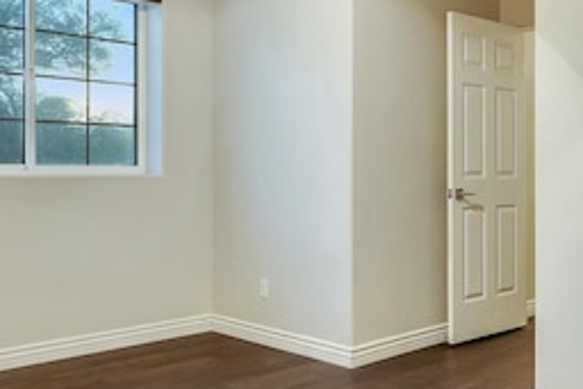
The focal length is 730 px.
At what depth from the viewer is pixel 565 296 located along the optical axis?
3043mm

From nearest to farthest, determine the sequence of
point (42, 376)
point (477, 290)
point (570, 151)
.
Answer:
point (570, 151) → point (42, 376) → point (477, 290)

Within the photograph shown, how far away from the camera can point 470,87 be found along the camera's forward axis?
14.9 ft

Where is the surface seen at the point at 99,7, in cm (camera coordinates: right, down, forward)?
(-114, -111, 448)

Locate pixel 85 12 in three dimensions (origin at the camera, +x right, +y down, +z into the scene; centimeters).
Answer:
(-121, -107, 443)

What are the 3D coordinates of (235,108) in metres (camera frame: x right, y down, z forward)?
(-0.35, -0.55, 4.73)

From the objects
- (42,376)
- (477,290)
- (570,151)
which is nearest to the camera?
(570,151)

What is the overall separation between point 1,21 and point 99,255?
55.1 inches

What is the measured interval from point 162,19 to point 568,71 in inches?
103

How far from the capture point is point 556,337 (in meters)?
3.07

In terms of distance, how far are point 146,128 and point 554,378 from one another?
112 inches

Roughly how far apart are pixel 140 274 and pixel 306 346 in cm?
113

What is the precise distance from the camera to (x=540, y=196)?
124 inches

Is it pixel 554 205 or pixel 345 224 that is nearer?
pixel 554 205

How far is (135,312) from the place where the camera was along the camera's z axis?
178 inches

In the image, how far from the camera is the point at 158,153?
15.3 ft

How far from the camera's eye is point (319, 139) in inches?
165

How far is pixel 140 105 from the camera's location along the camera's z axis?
465 cm

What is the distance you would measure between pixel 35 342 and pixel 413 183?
235 cm

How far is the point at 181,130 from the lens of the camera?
4726mm

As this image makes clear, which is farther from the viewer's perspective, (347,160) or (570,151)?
(347,160)

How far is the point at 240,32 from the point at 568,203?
2471mm
